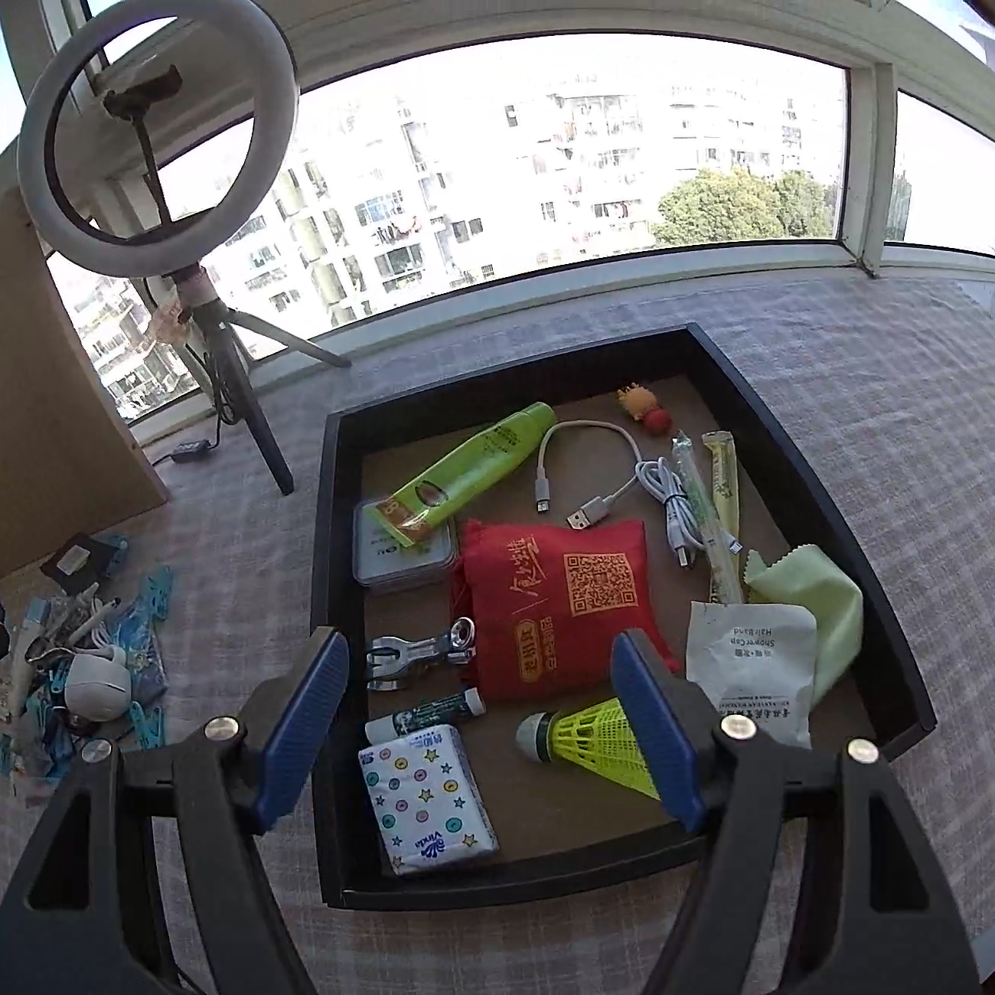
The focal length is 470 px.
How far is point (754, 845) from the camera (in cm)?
4.5
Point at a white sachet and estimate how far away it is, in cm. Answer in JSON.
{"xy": [751, 657], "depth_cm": 20.9}
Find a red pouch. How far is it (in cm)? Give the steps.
Position in the image: (546, 595)
Opposite edges: (469, 616), (647, 585)
Span in pixels = √((647 - 469)² + (616 - 585)²) = 181 px
Physical span ≈ 9.7 cm
Depth = focal length × physical span / span in pixels = 470 × 9.7 / 181 = 25.2 cm
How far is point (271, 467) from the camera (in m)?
0.392
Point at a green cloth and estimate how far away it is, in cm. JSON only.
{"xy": [806, 579], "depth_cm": 21.6}
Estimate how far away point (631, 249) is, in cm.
48.3
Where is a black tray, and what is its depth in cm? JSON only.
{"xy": [802, 509], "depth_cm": 24.3}
